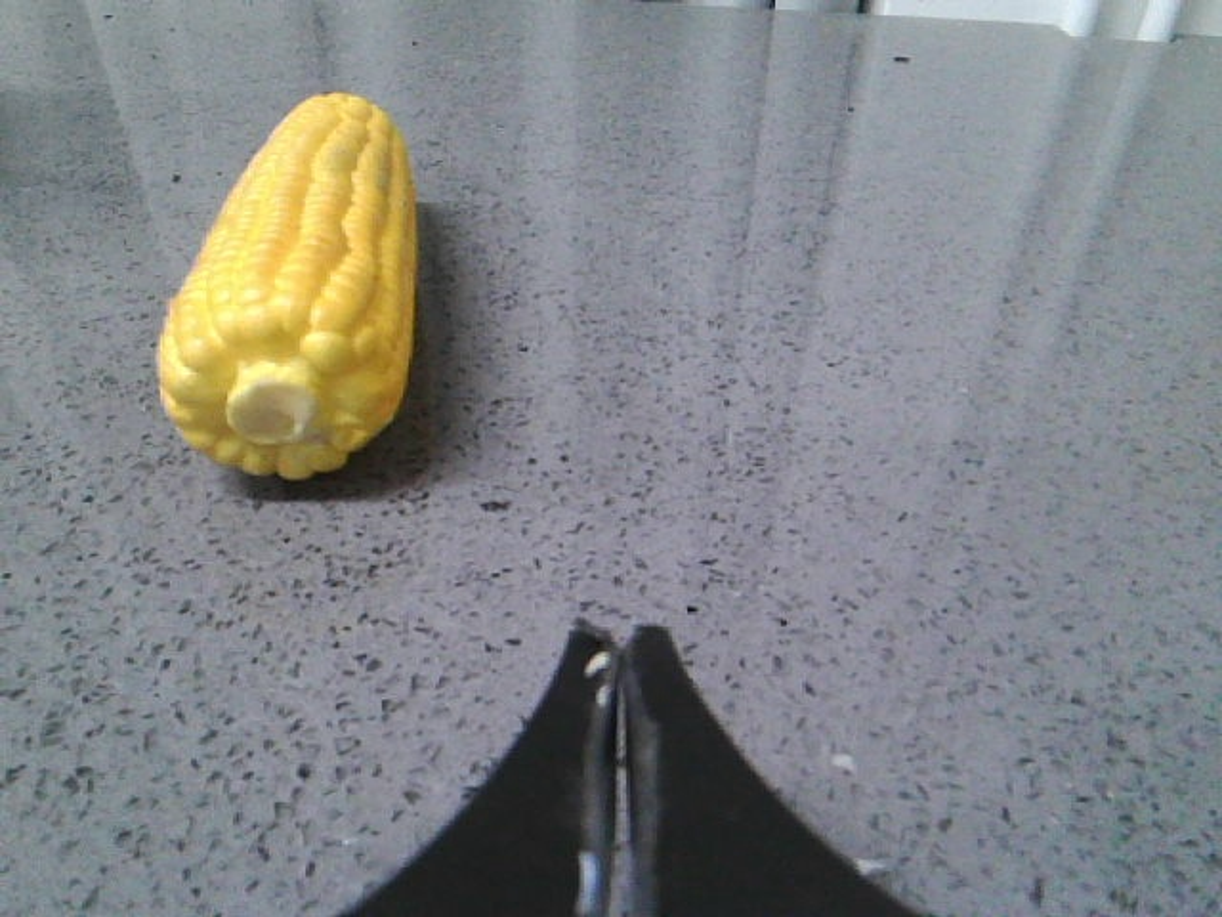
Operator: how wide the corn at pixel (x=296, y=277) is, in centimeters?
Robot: Approximately 5.4 cm.
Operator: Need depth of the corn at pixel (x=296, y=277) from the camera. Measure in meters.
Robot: Approximately 0.187 m.
